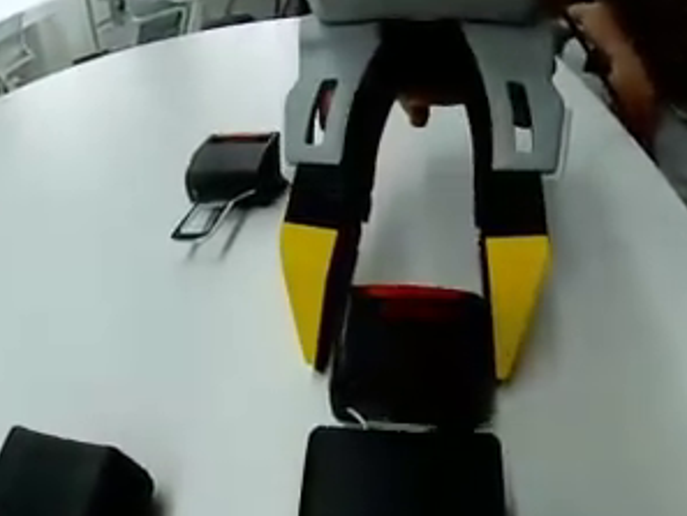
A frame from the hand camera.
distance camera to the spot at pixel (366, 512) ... 99 millimetres
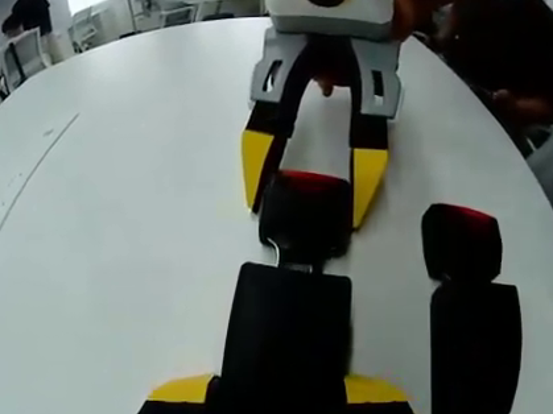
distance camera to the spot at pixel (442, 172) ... 208 millimetres
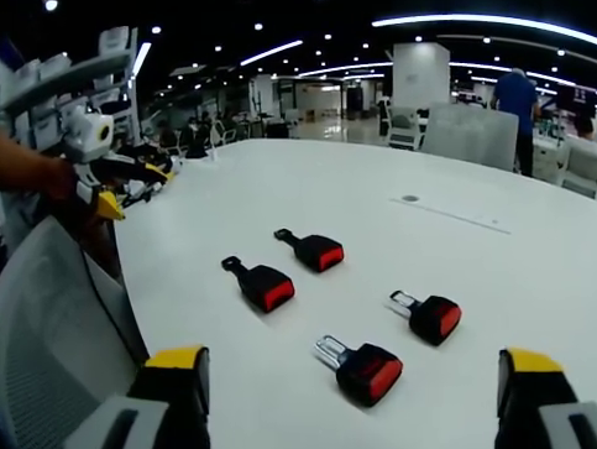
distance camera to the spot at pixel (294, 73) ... 6302 millimetres
